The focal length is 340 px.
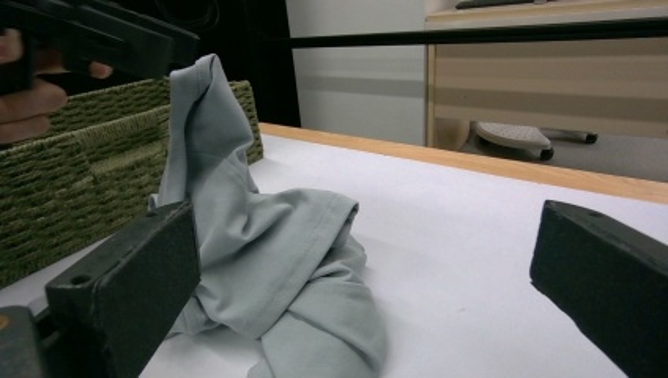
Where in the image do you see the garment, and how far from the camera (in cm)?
[260,243], 25.0 cm

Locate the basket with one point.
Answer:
(71, 166)

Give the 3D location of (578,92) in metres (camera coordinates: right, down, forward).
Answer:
(0.816, -0.321, 1.129)

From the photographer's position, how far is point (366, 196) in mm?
398

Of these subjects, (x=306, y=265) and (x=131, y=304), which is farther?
(x=306, y=265)

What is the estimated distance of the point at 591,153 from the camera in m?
1.601

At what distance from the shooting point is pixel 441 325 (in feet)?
0.765

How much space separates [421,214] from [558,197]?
146mm

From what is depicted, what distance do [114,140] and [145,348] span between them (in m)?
0.367

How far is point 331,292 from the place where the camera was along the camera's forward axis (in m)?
0.231

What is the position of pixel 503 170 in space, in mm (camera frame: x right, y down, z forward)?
(225, -23, 452)

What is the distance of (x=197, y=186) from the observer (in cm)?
23.8

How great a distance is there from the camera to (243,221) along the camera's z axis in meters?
0.246

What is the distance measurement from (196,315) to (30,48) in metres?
0.195

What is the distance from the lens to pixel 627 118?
3.572ft

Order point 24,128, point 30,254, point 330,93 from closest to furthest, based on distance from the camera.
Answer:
point 24,128, point 30,254, point 330,93

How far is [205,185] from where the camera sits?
0.783 feet

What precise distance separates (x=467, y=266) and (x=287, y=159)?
1.038 feet

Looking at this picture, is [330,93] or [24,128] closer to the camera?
[24,128]
